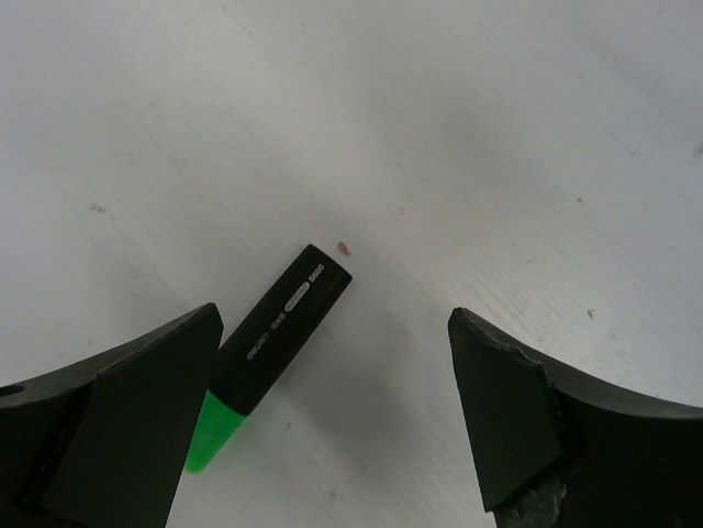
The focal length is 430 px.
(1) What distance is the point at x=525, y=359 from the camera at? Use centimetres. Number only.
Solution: 9.7
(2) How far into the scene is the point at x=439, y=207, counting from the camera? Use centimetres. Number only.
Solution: 18.4
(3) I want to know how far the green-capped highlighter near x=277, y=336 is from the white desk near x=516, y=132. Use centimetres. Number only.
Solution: 13.2
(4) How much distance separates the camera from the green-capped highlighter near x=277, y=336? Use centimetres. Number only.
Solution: 17.4
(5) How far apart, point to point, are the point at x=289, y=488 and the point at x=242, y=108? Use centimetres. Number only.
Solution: 17.1
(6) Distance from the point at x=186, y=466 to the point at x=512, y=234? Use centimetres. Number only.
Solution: 16.4
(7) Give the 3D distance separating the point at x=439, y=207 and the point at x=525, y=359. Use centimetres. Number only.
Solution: 9.9
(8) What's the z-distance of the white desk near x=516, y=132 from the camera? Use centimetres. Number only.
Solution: 18.3
